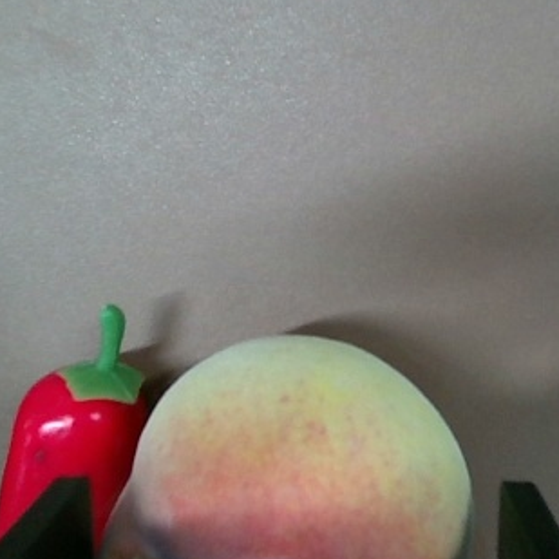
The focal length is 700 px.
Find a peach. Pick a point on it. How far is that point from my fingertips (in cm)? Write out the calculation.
Where the fingertips would meet: pixel (302, 496), depth ≈ 16.4 cm
Peach: pixel (301, 483), depth ≈ 12.3 cm
Forward = object depth - fingertip depth = 12.3 - 16.4 = -4.1 cm
Right of the fingertips ≈ 0.3 cm
Down from the fingertips ≈ -1.7 cm
Straight-line distance = sqrt(forward^2 + right^2 + down^2) = sqrt((-4.1)^2 + 0.3^2 + (-1.7)^2) = 4.4 cm
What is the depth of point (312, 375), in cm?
13.6
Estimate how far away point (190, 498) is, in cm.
12.6
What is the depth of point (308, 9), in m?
0.17
